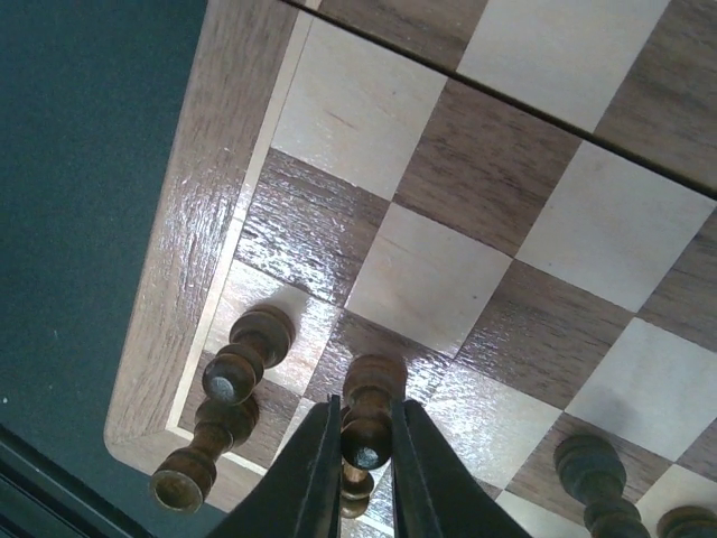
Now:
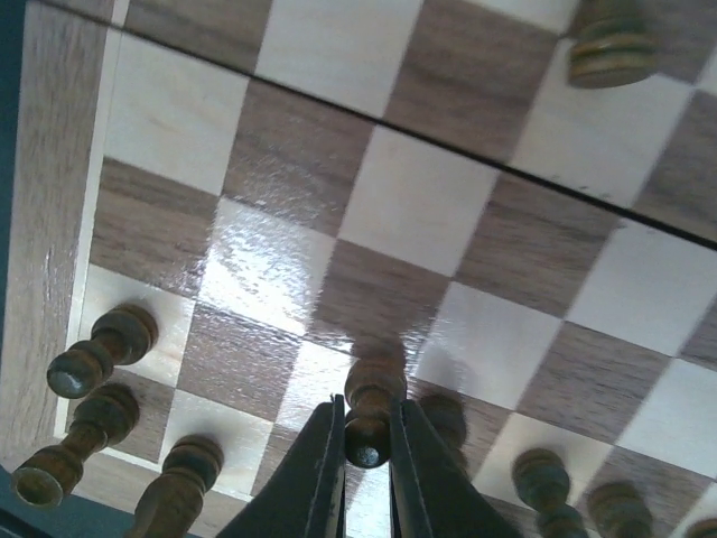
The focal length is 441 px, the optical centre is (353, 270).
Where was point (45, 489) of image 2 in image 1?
[180, 492]
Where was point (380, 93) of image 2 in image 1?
[596, 105]
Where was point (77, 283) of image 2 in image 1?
[217, 277]
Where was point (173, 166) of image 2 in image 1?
[344, 164]
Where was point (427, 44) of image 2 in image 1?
[664, 53]
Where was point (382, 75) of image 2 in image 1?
[602, 85]
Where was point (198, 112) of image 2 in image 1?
[384, 109]
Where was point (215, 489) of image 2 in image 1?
hidden
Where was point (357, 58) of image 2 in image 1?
[577, 64]
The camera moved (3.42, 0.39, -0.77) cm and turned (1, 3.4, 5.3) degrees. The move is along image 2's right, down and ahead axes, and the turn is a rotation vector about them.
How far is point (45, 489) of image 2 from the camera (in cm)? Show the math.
In image 1: (180, 492)
Lens distortion: small
Corrected for the turn = (180, 492) rotated by (-1, -3.4, -5.3) degrees = (170, 524)
Disparity in x = 170 − 45 = 125 px
Pixels from centre = 170 − 353 = -183 px
Depth = (focal length × move right − pixels from centre × move ahead) ÷ disparity = (441 × 3.42 − (-183) × (-0.77)) ÷ 125 = (1508.22 − 140.91) ÷ 125 = 1367.31 ÷ 125 = 10.9 cm
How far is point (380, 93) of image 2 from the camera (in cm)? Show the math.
In image 1: (596, 105)
Lens distortion: small
Corrected for the turn = (596, 105) rotated by (-1, -3.4, -5.3) degrees = (546, 99)
Disparity in x = 546 − 380 = 166 px
Pixels from centre = 546 − 353 = 193 px
Depth = (focal length × move right − pixels from centre × move ahead) ÷ disparity = (441 × 3.42 − 193 × (-0.77)) ÷ 166 = (1508.22 − (-148.61)) ÷ 166 = 1656.83 ÷ 166 = 10.0 cm
